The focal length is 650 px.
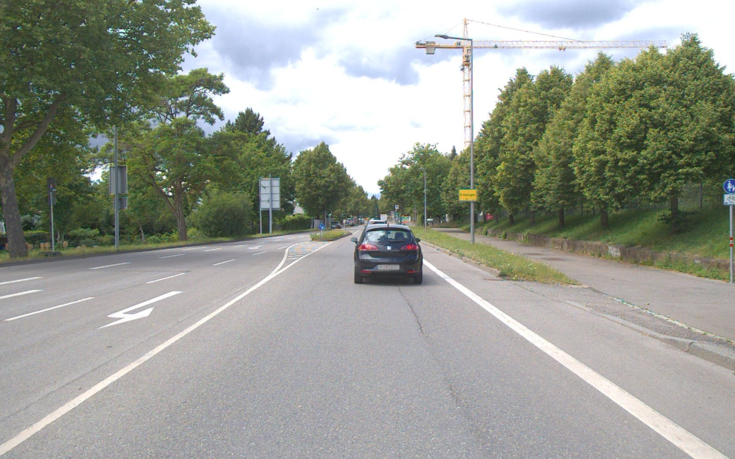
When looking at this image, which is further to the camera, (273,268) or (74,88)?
(74,88)

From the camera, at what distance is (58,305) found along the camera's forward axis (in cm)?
1190

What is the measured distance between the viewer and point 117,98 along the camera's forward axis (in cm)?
2892

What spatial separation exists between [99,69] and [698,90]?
2354 centimetres

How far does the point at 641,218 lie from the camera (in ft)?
111

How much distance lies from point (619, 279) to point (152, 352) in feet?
50.7

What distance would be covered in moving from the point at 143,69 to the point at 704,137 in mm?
22678

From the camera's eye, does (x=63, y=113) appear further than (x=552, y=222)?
No

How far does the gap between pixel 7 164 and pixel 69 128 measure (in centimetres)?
473

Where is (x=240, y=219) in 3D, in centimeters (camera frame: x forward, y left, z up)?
(5572, 1091, 83)

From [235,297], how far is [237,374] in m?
6.76

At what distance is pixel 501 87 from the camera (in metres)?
54.3

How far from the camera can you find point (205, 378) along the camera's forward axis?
21.0 ft

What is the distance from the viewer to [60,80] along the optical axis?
24.4m

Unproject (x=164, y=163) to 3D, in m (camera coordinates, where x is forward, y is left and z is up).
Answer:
(45.64, 14.24, 4.42)

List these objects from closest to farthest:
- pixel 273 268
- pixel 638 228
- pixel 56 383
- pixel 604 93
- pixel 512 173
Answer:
1. pixel 56 383
2. pixel 273 268
3. pixel 604 93
4. pixel 638 228
5. pixel 512 173

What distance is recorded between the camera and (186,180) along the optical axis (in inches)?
1847

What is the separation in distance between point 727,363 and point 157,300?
9.79 m

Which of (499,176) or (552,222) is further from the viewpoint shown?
(552,222)

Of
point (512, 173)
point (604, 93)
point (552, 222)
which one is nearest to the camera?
point (604, 93)

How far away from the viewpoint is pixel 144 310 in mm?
11392

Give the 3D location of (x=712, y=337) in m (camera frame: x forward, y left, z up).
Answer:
(8.28, -4.43, -1.33)

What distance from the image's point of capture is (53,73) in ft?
75.8
